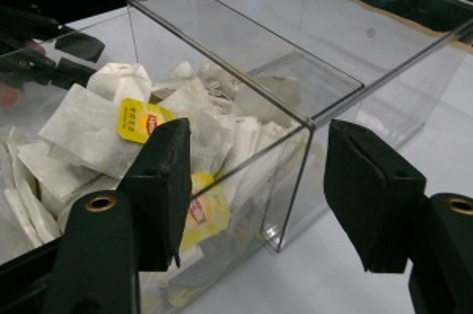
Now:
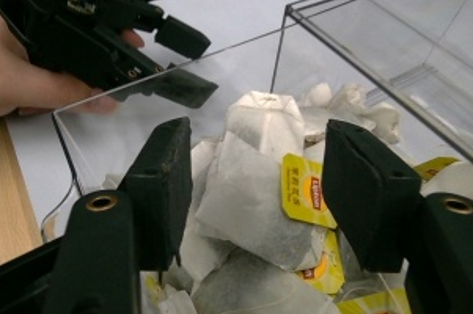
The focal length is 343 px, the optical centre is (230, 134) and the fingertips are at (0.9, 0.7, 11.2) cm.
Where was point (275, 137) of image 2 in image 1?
[127, 93]
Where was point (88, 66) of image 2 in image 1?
out of view
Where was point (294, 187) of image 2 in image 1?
[130, 120]
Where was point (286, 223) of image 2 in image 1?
[122, 143]
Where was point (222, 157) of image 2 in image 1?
[67, 99]
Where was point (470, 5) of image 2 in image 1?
out of view
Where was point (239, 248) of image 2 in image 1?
[91, 171]
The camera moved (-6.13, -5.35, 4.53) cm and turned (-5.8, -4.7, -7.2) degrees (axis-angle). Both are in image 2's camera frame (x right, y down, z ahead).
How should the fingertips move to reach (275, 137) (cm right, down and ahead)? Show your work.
Match in image 1: (127, 93)
Lens distortion: small
Without the rotation = (127, 93) rotated by (5.8, 4.7, 7.2) degrees = (163, 48)
Shift in x = 163 − 275 = -112 px
Pixels from centre = 163 − 230 = -67 px
Depth = (focal length × move right − pixels from centre × move ahead) / shift = (343 × (-6.13) − (-67) × 4.53) / (-112) = (-2102.59 − (-303.51)) / (-112) = -1799.08 / (-112) = 16.1 cm
Right of the camera = (x − centre x) × depth / focal length = (275 − 230) × 16.1 / 343 = 2.1 cm
Down from the camera = (y − centre y) × depth / focal length = (137 − 134) × 16.1 / 343 = 0.1 cm
Offset = (right, down, depth) − fingertips = (2.1, 0.1, 16.1) − (0.9, 0.7, 11.2) = (1.2, -0.6, 4.9) cm
Between the fingers? no
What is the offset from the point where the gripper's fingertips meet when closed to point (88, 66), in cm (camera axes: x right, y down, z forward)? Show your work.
Match in image 1: out of view, so can't triangulate
Depth ≈ 20.0 cm
Right of the camera = (x − centre x) × depth / focal length = (88 − 230) × 20.0 / 343 = -8.3 cm
Down from the camera = (y − centre y) × depth / focal length = (66 − 134) × 20.0 / 343 = -4.0 cm
Offset = (right, down, depth) − fingertips = (-8.3, -4.0, 20.0) − (0.9, 0.7, 11.2) = (-9.2, -4.7, 8.8) cm
Between the fingers? no
